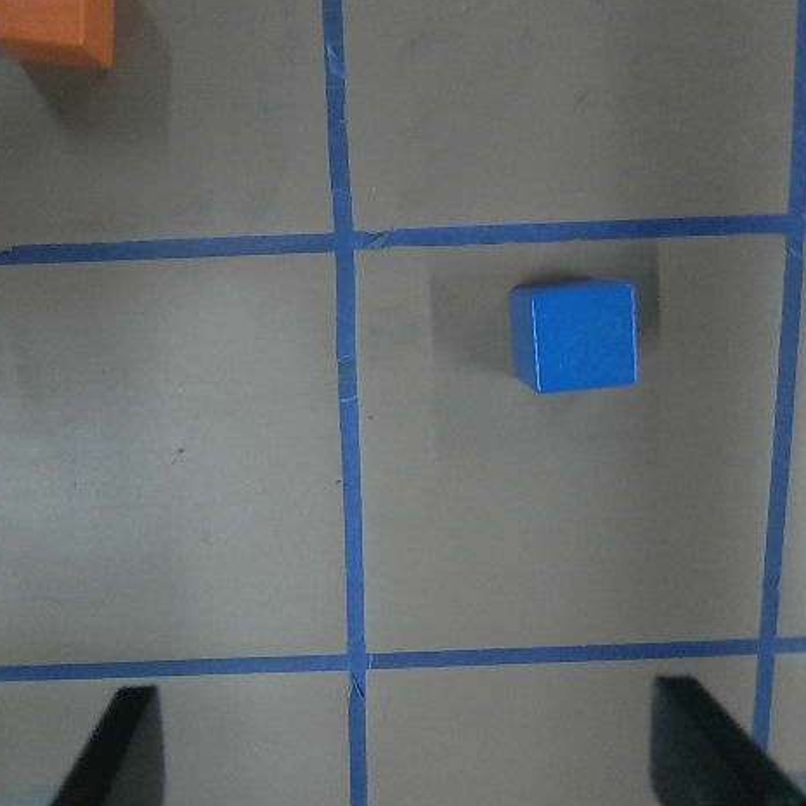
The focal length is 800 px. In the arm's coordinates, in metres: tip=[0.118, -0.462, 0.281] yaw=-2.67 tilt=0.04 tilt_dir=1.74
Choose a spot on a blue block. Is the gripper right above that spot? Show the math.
Blue block: pixel (574, 338)
Where the gripper would land: (370, 449)
Error right in the picture ≈ 0.097 m
Error up in the picture ≈ 0.063 m
Picture right, in the arm's axes = (cos(yaw), sin(yaw)) = (cos(-2.67), sin(-2.67)) = (-0.891, -0.454)
Picture up, in the arm's axes = (-sin(yaw), cos(yaw)) = (0.454, -0.891)
Move = error right × picture right + error up × picture up = 0.097 × (-0.891, -0.454) + 0.063 × (0.454, -0.891) = (-0.058, -0.100) m
Goal = tip + move = (0.118, -0.462) + (-0.058, -0.100) = (0.060, -0.562) m
Distance to move = √((-0.058)² + (-0.100)²) = 0.116 m
Lined up (within 0.02 m)? 0.116 ≥ 0.02, so no
